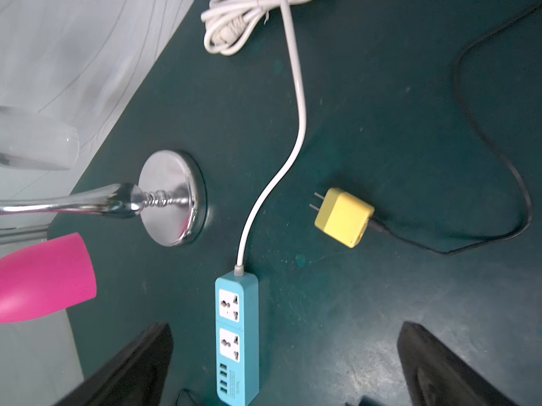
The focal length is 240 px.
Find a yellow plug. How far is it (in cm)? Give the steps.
Location: (343, 217)
Edges: (321, 205), (365, 229)
Apparent span = sqrt((365 - 321)**2 + (229 - 205)**2) = 50 px
True span ~ 4.7 cm
Distance from the camera = focal length * true span / apparent span = 240 * 4.7 / 50 = 22.6 cm
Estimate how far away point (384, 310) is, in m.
0.243
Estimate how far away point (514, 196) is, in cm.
19.1
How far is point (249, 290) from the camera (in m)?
0.307
